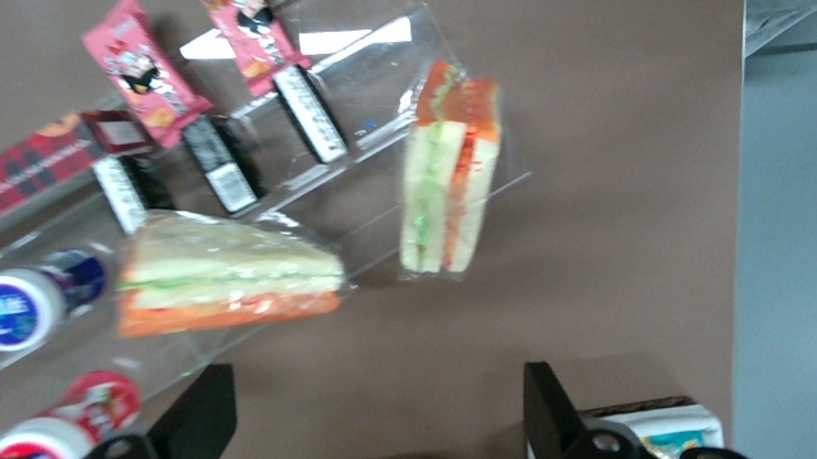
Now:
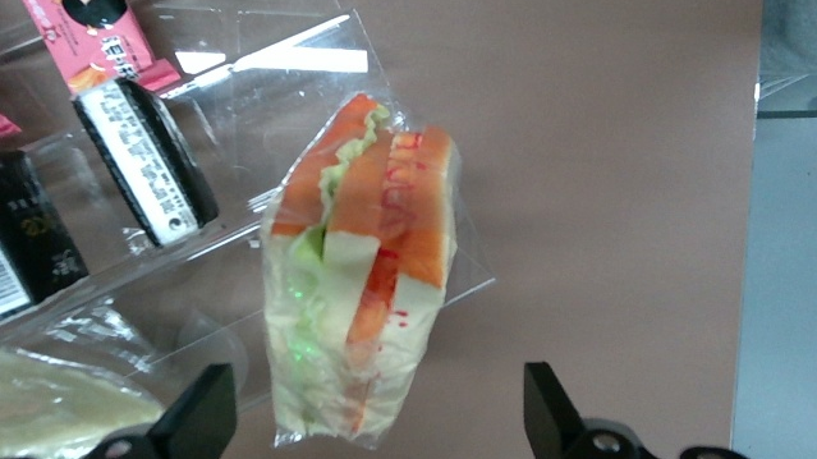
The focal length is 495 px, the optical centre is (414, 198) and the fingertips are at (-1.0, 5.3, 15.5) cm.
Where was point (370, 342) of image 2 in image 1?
[463, 180]
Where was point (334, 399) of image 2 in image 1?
[440, 232]
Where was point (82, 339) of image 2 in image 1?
[280, 225]
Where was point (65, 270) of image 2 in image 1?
[263, 186]
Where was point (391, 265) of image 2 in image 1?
[475, 138]
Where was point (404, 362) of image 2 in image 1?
[479, 197]
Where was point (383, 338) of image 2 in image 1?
[469, 178]
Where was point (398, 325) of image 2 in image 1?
[476, 170]
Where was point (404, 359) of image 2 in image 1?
[479, 195]
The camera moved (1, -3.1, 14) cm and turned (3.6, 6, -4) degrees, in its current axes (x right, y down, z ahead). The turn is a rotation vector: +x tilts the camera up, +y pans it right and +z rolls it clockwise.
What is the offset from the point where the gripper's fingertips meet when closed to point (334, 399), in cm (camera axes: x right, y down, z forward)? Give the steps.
In image 1: (440, 232)
Lens distortion: small
Without the rotation = (440, 232) rotated by (-3.6, -6, 4) degrees = (385, 263)
Disparity in y = 263 − 399 = -136 px
Pixels from centre = 263 − 198 = 65 px
Depth = (focal length × move down − pixels from centre × move ahead) / disparity = (495 × (-3.1) − 65 × 14) / (-136) = (-1534.5 − 910) / (-136) = -2444.5 / (-136) = 18.0 cm
Right of the camera = (x − centre x) × depth / focal length = (334 − 414) × 18.0 / 495 = -2.9 cm
Down from the camera = (y − centre y) × depth / focal length = (399 − 198) × 18.0 / 495 = 7.3 cm
From the fingertips = (right, down, depth) − fingertips = (-2.9, 7.3, 18.0) − (-1.0, 5.3, 15.5) = (-1.9, 2.0, 2.5) cm
Would closing now pinch that exact spot? no
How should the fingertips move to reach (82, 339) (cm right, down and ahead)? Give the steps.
In image 1: (280, 225)
Lens distortion: small
Without the rotation = (280, 225) rotated by (-3.6, -6, 4) degrees = (219, 246)
Disparity in x = 219 − 82 = 137 px
Pixels from centre = 219 − 414 = -195 px
Depth = (focal length × move right − pixels from centre × move ahead) / disparity = (495 × 1 − (-195) × 14) / 137 = (495 − (-2730)) / 137 = 3225 / 137 = 23.5 cm
Right of the camera ≈ -16.0 cm
Down from the camera ≈ 6.8 cm
From the fingertips = (right, down, depth) − fingertips = (-16.0, 6.8, 23.5) − (-1.0, 5.3, 15.5) = (-15.0, 1.5, 8.0) cm
Would closing now pinch that exact spot? no
